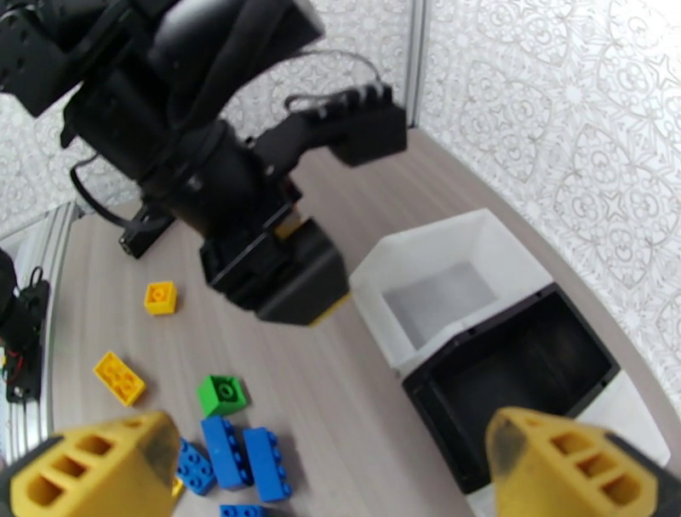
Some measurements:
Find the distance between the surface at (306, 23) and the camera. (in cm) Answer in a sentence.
From the viewpoint of this photo, the surface at (306, 23) is 10.3 centimetres away.

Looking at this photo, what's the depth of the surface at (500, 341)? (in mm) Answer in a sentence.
Relative to the camera, the surface at (500, 341) sits at a depth of 317 millimetres.

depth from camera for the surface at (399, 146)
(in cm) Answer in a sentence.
The distance between the lens and the surface at (399, 146) is 21.1 centimetres.

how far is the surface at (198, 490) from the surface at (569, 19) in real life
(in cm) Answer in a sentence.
The vector from the surface at (569, 19) to the surface at (198, 490) has a length of 67.6 centimetres.

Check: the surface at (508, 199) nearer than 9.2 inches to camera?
Nope.

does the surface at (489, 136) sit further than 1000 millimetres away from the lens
Nope.

